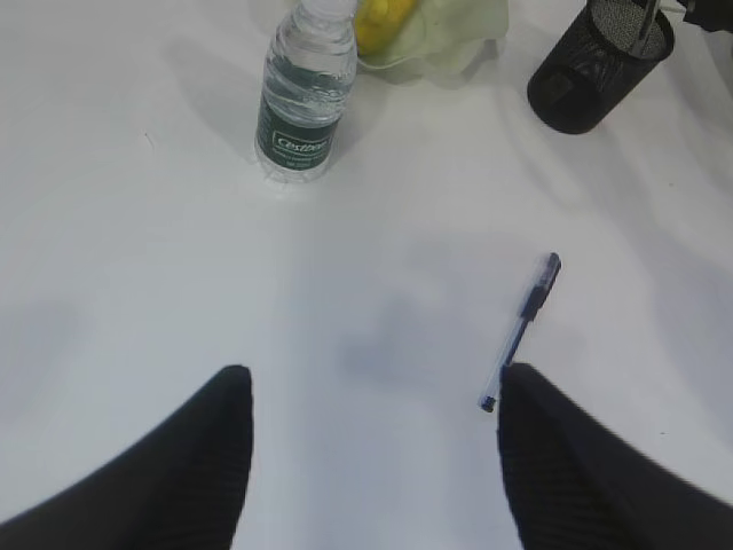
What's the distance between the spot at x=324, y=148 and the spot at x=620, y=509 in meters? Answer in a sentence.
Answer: I get 0.366 m.
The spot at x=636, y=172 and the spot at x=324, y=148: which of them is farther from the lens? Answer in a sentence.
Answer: The spot at x=636, y=172 is deeper.
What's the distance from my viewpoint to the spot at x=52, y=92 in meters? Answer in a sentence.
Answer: The spot at x=52, y=92 sits about 0.425 m away.
